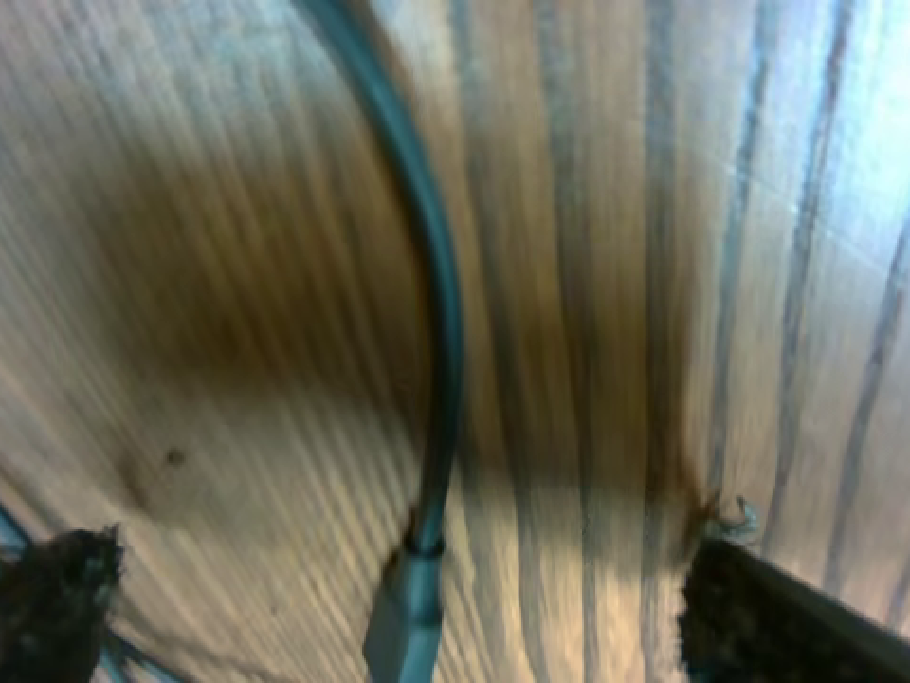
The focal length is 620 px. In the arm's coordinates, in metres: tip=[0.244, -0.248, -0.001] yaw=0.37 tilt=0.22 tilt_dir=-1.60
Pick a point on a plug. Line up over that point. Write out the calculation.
Plug: pixel (404, 619)
Where the gripper would land: (407, 534)
Offset right in the image ≈ 0.001 m
Offset up in the image ≈ -0.021 m
Image right, in the arm's axes = (cos(yaw), sin(yaw)) = (cos(0.37), sin(0.37)) = (0.932, 0.362)
Image up, in the arm's axes = (-sin(yaw), cos(yaw)) = (-0.362, 0.932)
Move = offset right · image right + offset up · image up = 0.001 · (0.932, 0.362) + (-0.021) · (-0.362, 0.932) = (0.009, -0.019) m
New position = tip + move = (0.244, -0.248) + (0.009, -0.019) = (0.253, -0.267) m
Length of the move = √(0.009² + (-0.019)²) = 0.021 m
Already lined up (within 0.02 m)? 0.021 ≥ 0.02, so no
